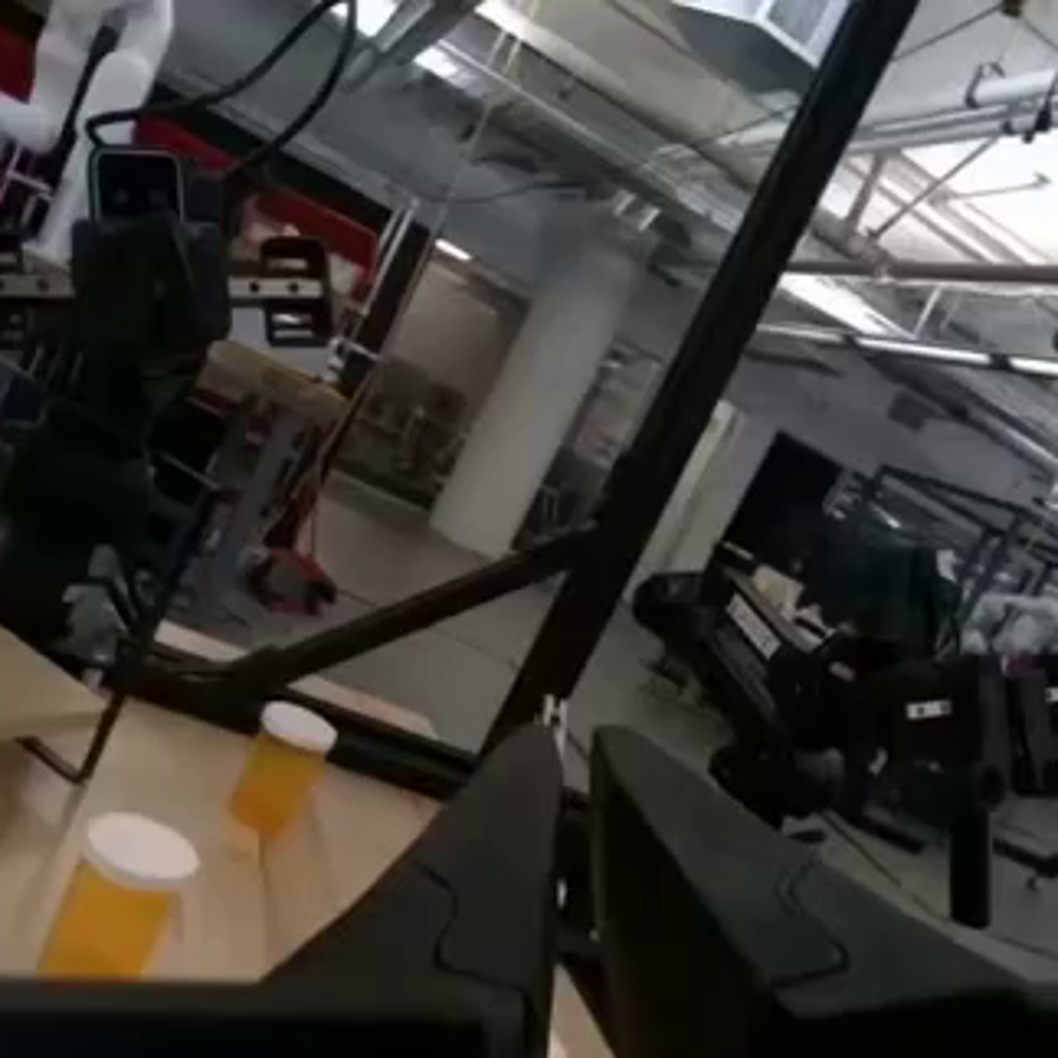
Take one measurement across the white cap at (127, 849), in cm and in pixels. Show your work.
Physical size ≈ 4.4 cm
Edge pixels: (87, 846), (198, 855)
Size in the image = √((198 - 87)² + (855 - 846)²) = 111 px
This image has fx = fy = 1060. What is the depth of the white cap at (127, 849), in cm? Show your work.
Distance = focal length × physical size / size in the image = 1060 × 4.4 / 111 = 42.0 cm
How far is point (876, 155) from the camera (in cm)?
456.5
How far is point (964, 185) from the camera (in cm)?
459.5
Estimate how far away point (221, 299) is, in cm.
52.1
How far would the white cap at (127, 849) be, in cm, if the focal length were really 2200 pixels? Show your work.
Distance = focal length × physical size / size in the image = 2200 × 4.4 / 111 = 87.2 cm
